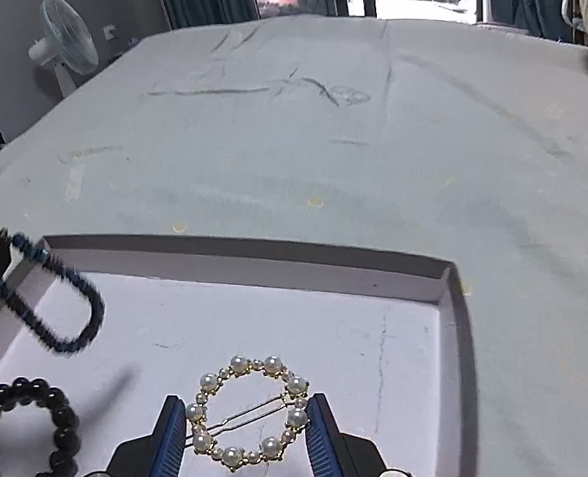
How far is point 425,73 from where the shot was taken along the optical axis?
1.772 ft

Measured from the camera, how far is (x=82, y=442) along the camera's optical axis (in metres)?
0.17

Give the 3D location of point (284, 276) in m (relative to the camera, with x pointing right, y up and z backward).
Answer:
(-0.006, -0.023, -0.244)

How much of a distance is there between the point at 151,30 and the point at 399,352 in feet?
8.25

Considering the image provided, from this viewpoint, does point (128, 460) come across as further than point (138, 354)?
No

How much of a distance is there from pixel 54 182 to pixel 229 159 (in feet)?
0.72

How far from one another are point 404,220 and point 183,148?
248 mm

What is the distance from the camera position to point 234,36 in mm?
786

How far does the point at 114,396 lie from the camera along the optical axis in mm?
195

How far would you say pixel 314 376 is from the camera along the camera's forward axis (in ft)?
0.66

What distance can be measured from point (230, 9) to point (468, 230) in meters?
2.16

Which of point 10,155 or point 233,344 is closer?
point 233,344

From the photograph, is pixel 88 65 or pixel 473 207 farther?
pixel 88 65

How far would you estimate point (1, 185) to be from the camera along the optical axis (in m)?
0.44

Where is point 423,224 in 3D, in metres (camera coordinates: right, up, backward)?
(0.095, 0.013, -0.284)

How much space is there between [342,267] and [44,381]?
0.629ft

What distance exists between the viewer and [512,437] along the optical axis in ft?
0.53

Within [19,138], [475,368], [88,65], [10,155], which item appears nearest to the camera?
[475,368]

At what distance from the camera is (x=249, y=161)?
0.37 m

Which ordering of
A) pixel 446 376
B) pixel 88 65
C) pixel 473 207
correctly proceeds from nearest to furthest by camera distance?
pixel 446 376
pixel 473 207
pixel 88 65

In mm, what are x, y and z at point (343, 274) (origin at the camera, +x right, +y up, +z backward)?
(29, -21, -235)

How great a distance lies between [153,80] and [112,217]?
0.41 m

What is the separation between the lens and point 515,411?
0.17 meters
